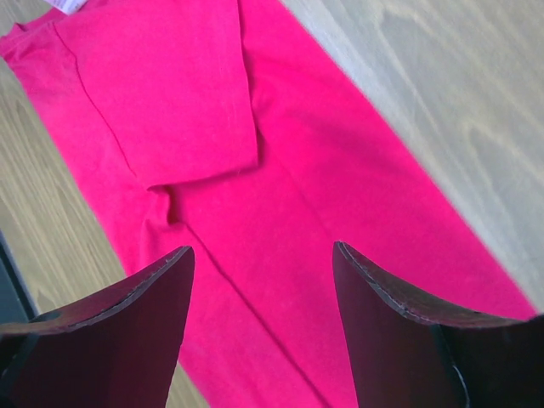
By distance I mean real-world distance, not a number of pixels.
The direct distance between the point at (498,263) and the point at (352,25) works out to twenty centimetres.
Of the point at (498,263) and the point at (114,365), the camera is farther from the point at (498,263).
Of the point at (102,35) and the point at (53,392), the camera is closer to the point at (53,392).
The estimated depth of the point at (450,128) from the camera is twenty-four centimetres.
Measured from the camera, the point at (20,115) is thirty-eight centimetres away.
